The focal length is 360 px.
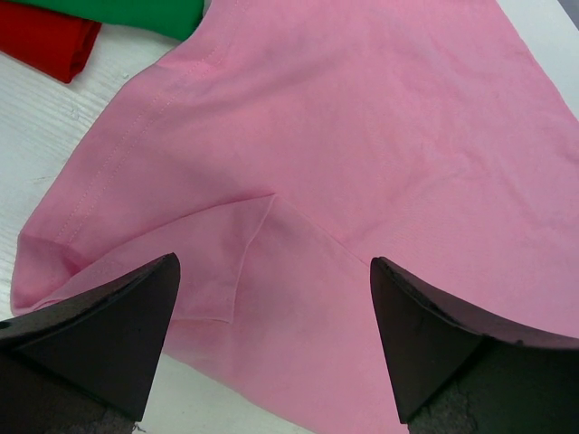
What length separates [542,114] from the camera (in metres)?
0.299

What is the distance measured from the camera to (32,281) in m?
0.186

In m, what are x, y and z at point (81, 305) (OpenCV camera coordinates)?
(-0.052, 0.021, 0.090)

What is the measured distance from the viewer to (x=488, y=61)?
0.888ft

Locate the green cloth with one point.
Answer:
[136,11]

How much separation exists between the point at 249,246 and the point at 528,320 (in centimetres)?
28.2

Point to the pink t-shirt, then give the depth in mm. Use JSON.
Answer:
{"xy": [363, 136], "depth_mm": 241}

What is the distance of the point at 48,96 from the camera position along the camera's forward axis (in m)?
0.177

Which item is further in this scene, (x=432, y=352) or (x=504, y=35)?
(x=504, y=35)

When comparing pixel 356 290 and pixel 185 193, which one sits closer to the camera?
pixel 185 193

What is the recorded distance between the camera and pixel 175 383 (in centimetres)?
22.0

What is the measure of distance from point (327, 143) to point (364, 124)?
3.1cm

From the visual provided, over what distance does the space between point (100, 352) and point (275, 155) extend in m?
0.158

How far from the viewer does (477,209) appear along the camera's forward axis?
0.944ft

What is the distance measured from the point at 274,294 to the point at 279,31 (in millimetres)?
164

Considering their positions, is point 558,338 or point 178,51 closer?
point 558,338

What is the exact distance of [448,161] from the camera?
0.270m

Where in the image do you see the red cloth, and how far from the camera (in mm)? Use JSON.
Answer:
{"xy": [50, 41], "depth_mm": 155}

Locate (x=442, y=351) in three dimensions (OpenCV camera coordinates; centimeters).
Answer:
(3.5, 3.0, 8.0)

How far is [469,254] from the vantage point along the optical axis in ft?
0.957
